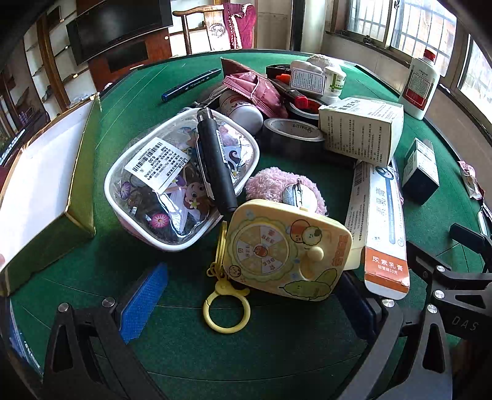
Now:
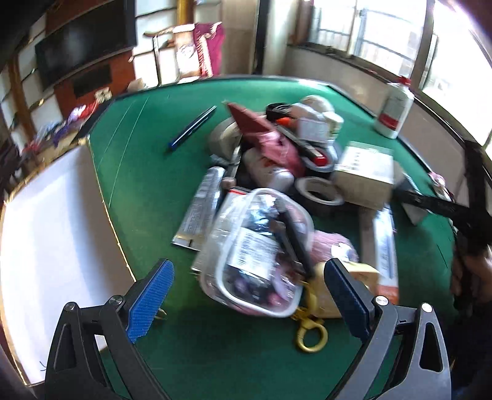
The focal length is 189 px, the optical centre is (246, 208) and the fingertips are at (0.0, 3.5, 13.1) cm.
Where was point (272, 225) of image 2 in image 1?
[191, 137]
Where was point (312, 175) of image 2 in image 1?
[293, 118]
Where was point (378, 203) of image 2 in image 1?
[375, 152]
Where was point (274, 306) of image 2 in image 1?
[158, 231]
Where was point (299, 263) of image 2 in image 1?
[208, 184]
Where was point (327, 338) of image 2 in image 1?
[249, 318]
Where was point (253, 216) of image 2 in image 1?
[178, 131]
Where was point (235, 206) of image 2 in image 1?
[165, 123]
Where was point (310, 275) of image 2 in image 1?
[228, 209]
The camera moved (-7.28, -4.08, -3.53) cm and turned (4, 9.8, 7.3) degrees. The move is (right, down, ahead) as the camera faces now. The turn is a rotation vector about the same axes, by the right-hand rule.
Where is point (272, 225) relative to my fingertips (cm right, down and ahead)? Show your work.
Match in image 1: (191, 137)
Lens distortion: small
Without the rotation = (191, 137) rotated by (-4, -9.8, -7.3) degrees = (147, 157)
Parallax in x = 147 - 272 = -125 px
Pixels from centre = 147 - 246 = -99 px
Depth = (focal length × move right - pixels from centre × move ahead) / parallax = (189 × (-7.28) - (-99) × (-3.53)) / (-125) = (-1375.92 - 349.47) / (-125) = -1725.39 / (-125) = 13.8 cm
Right of the camera = (x - centre x) × depth / focal length = (272 - 246) × 13.8 / 189 = 1.9 cm
Down from the camera = (y - centre y) × depth / focal length = (225 - 208) × 13.8 / 189 = 1.2 cm
From the fingertips = (right, down, depth) - fingertips = (1.9, 1.2, 13.8) - (0.0, 3.5, 13.1) = (1.9, -2.3, 0.7) cm
Between the fingers? no
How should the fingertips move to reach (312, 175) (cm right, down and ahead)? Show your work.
Match in image 1: (293, 118)
Lens distortion: noticeable, but triangulation still works here
Without the rotation = (293, 118) rotated by (-4, -9.8, -7.3) degrees = (249, 133)
Parallax in x = 249 - 312 = -63 px
Pixels from centre = 249 - 246 = 3 px
Depth = (focal length × move right - pixels from centre × move ahead) / parallax = (189 × (-7.28) - 3 × (-3.53)) / (-63) = (-1375.92 - (-10.59)) / (-63) = -1365.33 / (-63) = 21.7 cm
Right of the camera ≈ 8.0 cm
Down from the camera ≈ -4.0 cm
From the fingertips = (right, down, depth) - fingertips = (8.0, -4.0, 21.7) - (0.0, 3.5, 13.1) = (8.0, -7.5, 8.6) cm
Between the fingers? no
